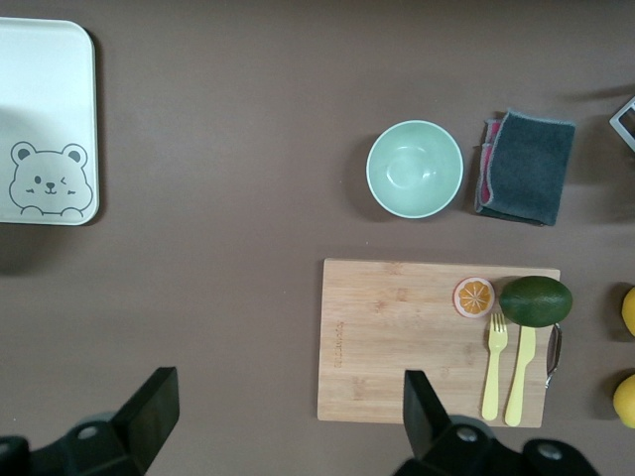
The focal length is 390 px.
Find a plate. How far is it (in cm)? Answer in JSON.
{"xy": [50, 182], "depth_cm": 53.1}
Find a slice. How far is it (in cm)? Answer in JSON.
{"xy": [472, 297], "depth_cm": 53.1}
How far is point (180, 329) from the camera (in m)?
0.558
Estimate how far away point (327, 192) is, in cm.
53.4
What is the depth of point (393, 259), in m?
0.543
